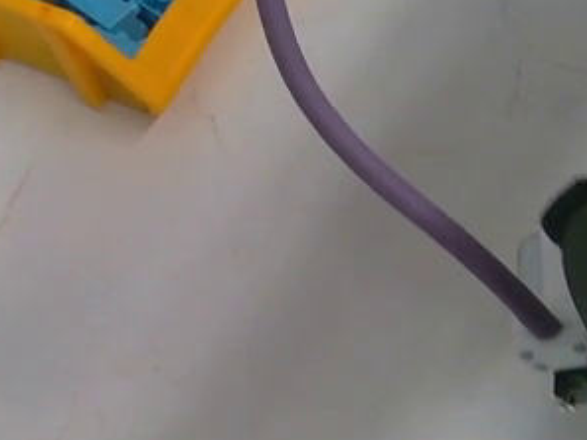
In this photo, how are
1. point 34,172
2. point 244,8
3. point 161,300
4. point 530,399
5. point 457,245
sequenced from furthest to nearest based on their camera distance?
1. point 244,8
2. point 34,172
3. point 161,300
4. point 530,399
5. point 457,245

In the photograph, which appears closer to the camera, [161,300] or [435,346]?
[435,346]

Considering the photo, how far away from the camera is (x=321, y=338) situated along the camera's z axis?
35.4cm

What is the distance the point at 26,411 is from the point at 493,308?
21.9cm

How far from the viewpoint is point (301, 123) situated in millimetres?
416

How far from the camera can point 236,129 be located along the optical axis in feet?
1.378

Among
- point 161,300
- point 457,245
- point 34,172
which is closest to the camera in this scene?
point 457,245

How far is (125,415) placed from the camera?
1.143ft

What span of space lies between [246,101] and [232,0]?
0.179 ft

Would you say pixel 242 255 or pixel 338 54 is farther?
pixel 338 54

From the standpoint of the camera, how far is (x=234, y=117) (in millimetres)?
424

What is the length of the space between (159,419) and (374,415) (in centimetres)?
9.6

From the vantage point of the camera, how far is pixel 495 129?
39.6cm

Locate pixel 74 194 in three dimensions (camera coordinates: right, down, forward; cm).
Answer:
(-12.0, -1.4, 41.6)

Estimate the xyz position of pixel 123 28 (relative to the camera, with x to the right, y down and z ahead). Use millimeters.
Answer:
(-95, -107, 433)

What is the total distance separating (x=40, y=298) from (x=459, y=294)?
0.204 m

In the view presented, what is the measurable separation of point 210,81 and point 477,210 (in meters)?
0.162

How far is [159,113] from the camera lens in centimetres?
40.5

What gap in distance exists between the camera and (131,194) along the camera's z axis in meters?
0.410

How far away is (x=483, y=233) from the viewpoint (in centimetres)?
36.9

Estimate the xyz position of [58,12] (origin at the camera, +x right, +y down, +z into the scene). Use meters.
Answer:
(-0.115, -0.102, 0.375)

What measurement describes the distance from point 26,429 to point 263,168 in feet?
0.577
